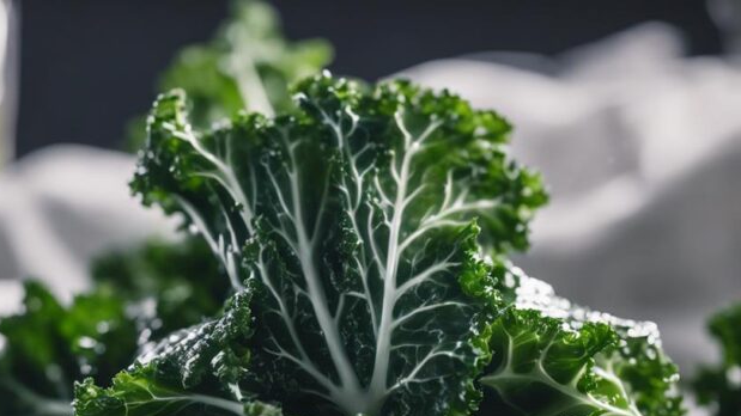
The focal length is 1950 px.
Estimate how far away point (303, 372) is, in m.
0.571
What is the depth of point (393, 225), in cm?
57.1
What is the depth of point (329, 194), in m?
0.579
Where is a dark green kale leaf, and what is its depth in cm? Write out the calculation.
Position in the image: (352, 240)
Edges: (180, 93), (478, 369)
Apparent size = √((478 - 180)² + (369 - 93)²) = 406 px
Real size ≈ 12.0 cm
Distance = focal length × real size / apparent size = 1950 × 12.0 / 406 = 57.6 cm
